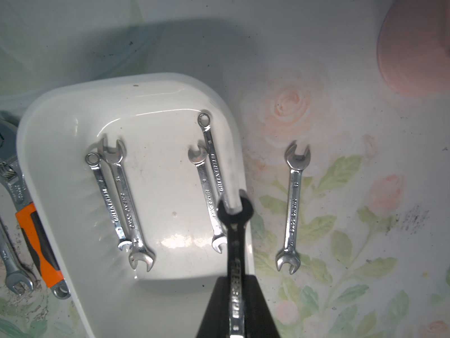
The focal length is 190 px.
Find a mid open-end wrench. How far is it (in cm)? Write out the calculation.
Location: (297, 161)
Edges: (287, 262), (297, 155)
Apparent size = √((297 - 287)² + (262 - 155)²) = 107 px
Physical size ≈ 12.4 cm
Distance = focal length × physical size / apparent size = 190 × 12.4 / 107 = 22.0 cm
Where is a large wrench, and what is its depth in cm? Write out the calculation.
Location: (198, 159)
Edges: (197, 154), (220, 253)
Apparent size = √((220 - 197)² + (253 - 154)²) = 102 px
Physical size ≈ 11.5 cm
Distance = focal length × physical size / apparent size = 190 × 11.5 / 102 = 21.4 cm
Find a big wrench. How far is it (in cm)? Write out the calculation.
Location: (93, 157)
Edges: (90, 152), (125, 245)
Apparent size = √((125 - 90)² + (245 - 152)²) = 99 px
Physical size ≈ 10.7 cm
Distance = focal length × physical size / apparent size = 190 × 10.7 / 99 = 20.5 cm
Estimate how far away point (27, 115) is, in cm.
13.2
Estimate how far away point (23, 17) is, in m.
0.178
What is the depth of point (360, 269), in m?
0.246
